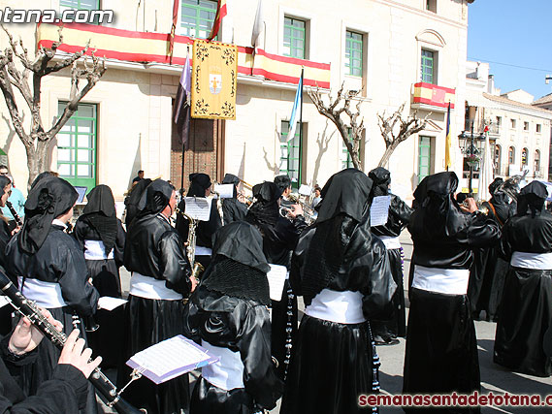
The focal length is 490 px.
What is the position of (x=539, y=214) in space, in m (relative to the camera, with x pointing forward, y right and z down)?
(5.42, 2.91, 0.09)

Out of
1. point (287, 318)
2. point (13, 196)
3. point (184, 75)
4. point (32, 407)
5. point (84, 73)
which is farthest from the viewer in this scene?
point (184, 75)

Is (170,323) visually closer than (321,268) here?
No

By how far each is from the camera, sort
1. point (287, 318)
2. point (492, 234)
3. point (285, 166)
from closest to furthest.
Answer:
point (492, 234) < point (287, 318) < point (285, 166)

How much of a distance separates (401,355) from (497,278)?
8.49ft

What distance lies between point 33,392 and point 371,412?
2.29 m

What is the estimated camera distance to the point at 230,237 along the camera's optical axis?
10.0 feet

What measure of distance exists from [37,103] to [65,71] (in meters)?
3.51

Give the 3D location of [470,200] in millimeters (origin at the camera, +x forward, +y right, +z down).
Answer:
(5068, 2009, -70)

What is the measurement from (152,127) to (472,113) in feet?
104

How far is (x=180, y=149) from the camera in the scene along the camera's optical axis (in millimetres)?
17493

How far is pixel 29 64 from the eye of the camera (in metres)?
11.3

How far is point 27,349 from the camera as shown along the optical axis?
2513 mm

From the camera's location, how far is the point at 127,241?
4416mm

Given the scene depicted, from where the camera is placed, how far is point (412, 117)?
20258 mm

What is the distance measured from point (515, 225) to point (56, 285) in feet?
15.4

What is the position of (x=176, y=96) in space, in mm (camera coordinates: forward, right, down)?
(16367, -3310, -3663)

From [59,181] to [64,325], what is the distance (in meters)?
1.09

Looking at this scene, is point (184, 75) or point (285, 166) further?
point (285, 166)

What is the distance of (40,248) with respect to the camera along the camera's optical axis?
11.8 ft

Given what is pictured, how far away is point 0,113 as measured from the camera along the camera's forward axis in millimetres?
13647

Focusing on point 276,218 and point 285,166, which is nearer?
point 276,218

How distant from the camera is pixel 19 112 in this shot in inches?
544
